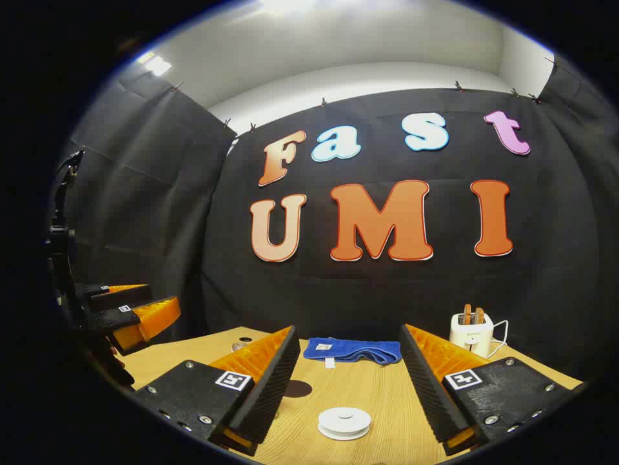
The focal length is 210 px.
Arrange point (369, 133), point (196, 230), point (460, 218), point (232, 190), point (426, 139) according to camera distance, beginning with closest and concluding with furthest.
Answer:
1. point (460, 218)
2. point (426, 139)
3. point (369, 133)
4. point (196, 230)
5. point (232, 190)

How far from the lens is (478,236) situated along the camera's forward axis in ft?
1.68

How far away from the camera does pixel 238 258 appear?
95.8cm

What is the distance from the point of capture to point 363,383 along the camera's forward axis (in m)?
0.39

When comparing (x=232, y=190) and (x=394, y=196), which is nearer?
(x=394, y=196)

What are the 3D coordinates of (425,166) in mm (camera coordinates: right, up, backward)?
(435, 295, -661)

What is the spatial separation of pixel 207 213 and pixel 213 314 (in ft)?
2.13

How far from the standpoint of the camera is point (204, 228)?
108.6 centimetres

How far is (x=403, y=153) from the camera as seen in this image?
2.374ft

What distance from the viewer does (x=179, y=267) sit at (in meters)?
0.87

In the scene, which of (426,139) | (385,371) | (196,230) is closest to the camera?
(385,371)

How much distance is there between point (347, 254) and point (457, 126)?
824mm

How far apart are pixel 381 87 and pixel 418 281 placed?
133.6 centimetres

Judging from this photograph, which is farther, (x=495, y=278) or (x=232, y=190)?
(x=232, y=190)

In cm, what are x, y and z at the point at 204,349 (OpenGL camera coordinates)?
(-42.7, -47.8, -57.8)

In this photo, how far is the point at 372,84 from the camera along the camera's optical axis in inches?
39.79

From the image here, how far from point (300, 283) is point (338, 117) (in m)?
0.96

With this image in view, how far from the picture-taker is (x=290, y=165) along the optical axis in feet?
3.22

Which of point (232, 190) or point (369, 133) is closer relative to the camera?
point (369, 133)

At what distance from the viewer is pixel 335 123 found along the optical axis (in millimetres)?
947

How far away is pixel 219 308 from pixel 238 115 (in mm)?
1724

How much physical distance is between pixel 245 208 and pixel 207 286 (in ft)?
1.71

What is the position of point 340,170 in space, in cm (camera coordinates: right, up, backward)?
(12.7, 30.1, -84.0)
